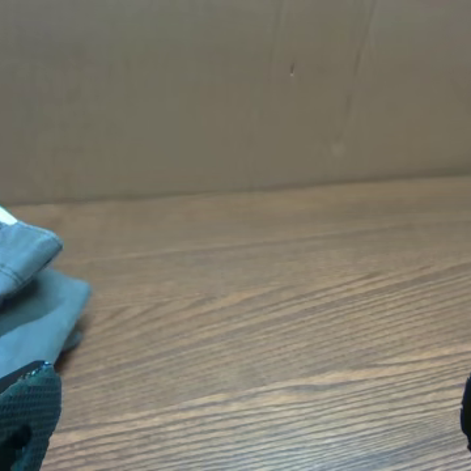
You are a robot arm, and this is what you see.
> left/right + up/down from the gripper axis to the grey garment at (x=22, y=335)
left by 163 mm and down by 114 mm
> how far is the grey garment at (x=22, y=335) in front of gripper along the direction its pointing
156 mm
